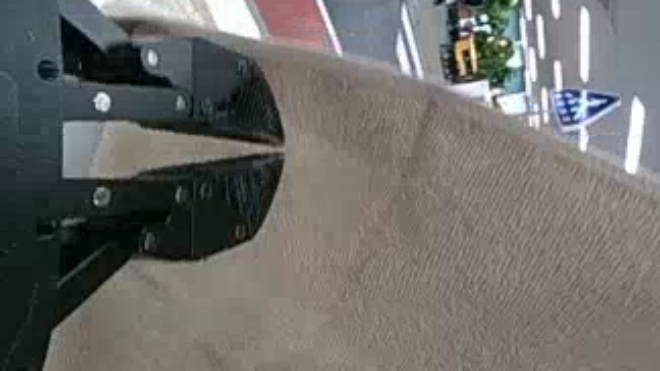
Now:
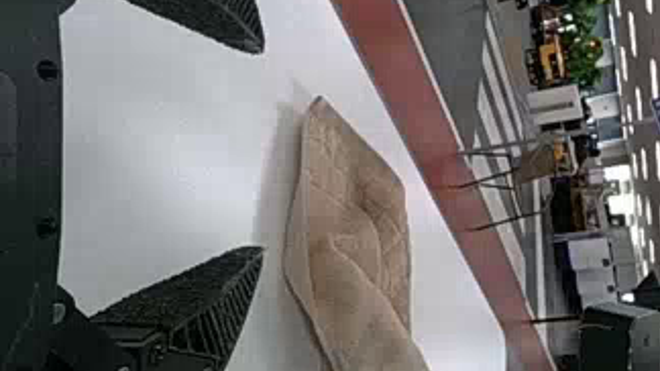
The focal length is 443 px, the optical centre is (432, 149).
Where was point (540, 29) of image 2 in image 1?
[456, 26]
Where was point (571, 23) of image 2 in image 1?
[486, 23]
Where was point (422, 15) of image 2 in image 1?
out of view
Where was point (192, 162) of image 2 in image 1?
out of view
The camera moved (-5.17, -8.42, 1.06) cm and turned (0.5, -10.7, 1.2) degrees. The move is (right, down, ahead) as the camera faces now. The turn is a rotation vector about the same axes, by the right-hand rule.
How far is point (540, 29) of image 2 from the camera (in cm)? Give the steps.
In image 1: (456, 26)
Lens distortion: small
Without the rotation = (456, 26) rotated by (-0.5, 10.7, -1.2) degrees = (538, 25)
Disparity in y = 25 - 29 = -4 px, too small to triangulate
Depth ~ 1020.0 cm
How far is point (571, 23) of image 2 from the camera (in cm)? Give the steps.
In image 1: (486, 23)
Lens distortion: small
Without the rotation = (486, 23) rotated by (-0.5, 10.7, -1.2) degrees = (570, 20)
Disparity in y = 20 - 23 = -3 px, too small to triangulate
Depth ~ 1013.2 cm
